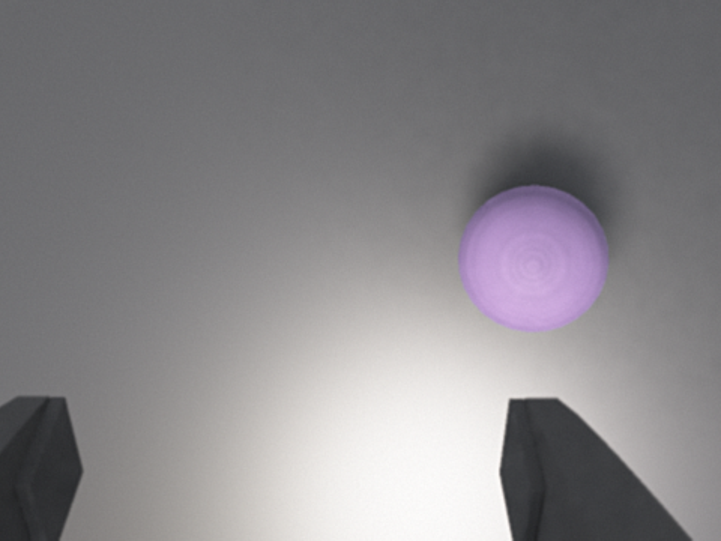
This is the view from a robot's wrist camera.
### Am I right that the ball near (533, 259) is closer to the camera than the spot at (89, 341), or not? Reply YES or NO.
YES

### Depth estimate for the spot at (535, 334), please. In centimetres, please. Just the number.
36.1

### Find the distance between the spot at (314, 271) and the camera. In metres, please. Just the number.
0.376

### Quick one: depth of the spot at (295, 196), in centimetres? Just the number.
37.5

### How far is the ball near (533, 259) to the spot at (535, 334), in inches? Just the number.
2.7

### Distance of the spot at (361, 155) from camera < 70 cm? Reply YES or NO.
YES

